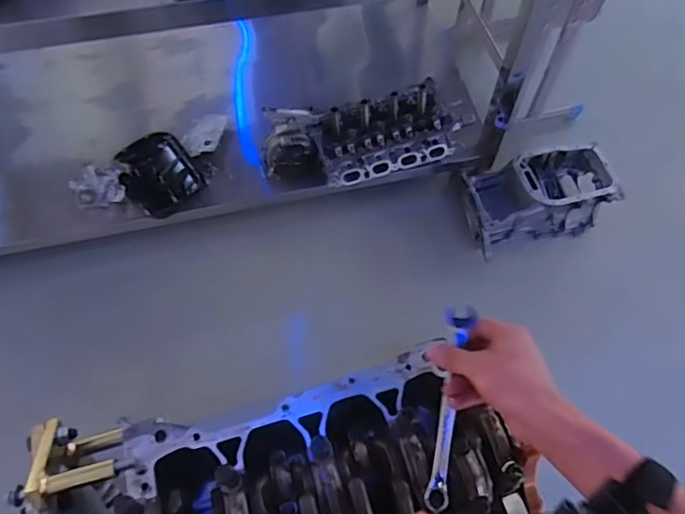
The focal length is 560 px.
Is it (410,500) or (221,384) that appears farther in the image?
(221,384)

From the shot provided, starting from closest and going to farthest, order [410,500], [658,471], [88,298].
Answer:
[658,471] < [410,500] < [88,298]

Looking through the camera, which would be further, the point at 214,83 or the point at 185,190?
the point at 214,83

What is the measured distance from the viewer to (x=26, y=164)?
1.75 m

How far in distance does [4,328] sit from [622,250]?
2.26 metres

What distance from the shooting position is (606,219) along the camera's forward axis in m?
2.29

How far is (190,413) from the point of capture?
1942 mm

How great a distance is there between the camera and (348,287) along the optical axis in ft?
6.53

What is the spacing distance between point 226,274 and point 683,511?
171.1cm

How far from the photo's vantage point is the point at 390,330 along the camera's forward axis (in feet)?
6.54

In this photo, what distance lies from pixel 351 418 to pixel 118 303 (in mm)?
1387

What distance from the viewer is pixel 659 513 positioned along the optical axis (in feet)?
1.19

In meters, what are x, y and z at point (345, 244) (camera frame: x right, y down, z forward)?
(0.013, -0.042, 1.942)

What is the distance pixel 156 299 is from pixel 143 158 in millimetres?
493

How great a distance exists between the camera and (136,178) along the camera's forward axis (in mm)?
1598

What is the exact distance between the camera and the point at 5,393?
5.251ft

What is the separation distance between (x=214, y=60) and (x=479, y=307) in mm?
1223

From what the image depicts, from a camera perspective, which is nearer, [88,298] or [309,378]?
[88,298]

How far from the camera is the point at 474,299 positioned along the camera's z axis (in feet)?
6.15

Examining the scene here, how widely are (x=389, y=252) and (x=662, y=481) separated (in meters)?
1.56

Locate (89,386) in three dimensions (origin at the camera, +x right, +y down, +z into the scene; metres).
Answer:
(-0.778, 0.400, 1.769)

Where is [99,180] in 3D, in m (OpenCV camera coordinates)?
(-0.637, -0.201, 1.508)

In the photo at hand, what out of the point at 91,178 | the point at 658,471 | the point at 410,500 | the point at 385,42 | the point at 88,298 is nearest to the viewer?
the point at 658,471
